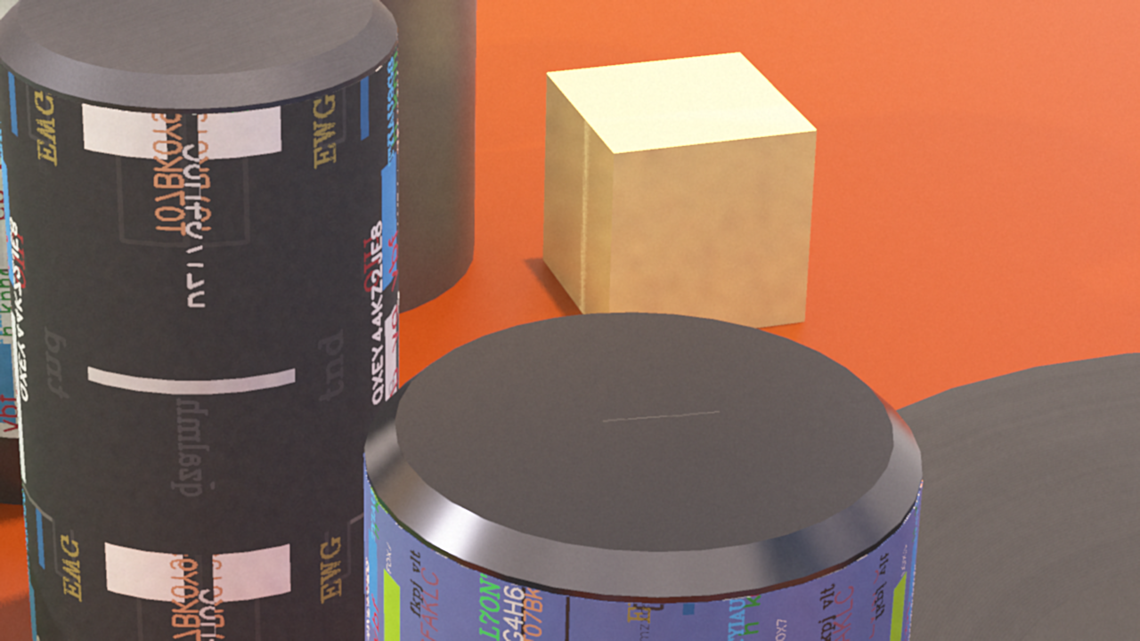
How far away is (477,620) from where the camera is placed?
15.40 inches

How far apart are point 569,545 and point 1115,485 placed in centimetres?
24.2

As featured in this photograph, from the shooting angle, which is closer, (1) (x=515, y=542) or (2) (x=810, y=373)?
(1) (x=515, y=542)

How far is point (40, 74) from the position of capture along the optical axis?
0.492 metres

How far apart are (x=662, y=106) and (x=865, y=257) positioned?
7.1 centimetres

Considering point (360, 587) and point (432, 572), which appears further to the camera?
point (360, 587)

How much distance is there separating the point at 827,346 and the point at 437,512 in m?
0.292

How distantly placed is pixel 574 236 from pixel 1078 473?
0.447 feet

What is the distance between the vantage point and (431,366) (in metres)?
0.426

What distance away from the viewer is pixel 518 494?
39.5 cm

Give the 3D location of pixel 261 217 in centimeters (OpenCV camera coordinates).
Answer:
(-4.9, -1.6, 49.5)

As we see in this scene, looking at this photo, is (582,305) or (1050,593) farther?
(582,305)

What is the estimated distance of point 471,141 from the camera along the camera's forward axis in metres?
0.695

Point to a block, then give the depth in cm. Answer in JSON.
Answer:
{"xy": [679, 190], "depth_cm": 66.2}

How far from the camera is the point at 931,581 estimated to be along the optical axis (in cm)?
57.0

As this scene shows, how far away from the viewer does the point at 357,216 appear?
1.667 ft

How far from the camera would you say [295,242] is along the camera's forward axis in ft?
1.641

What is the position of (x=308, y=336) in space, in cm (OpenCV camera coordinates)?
(-4.3, 0.3, 50.9)
